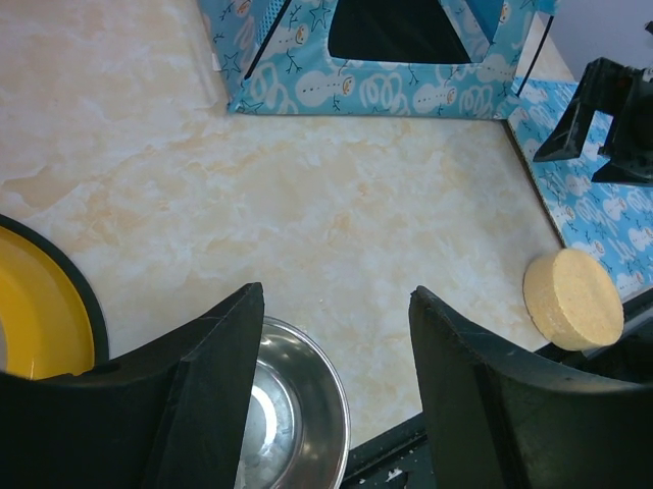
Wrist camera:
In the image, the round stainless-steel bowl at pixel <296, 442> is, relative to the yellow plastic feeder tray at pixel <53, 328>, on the right.
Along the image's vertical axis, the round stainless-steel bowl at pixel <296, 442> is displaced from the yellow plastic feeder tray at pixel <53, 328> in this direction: down.
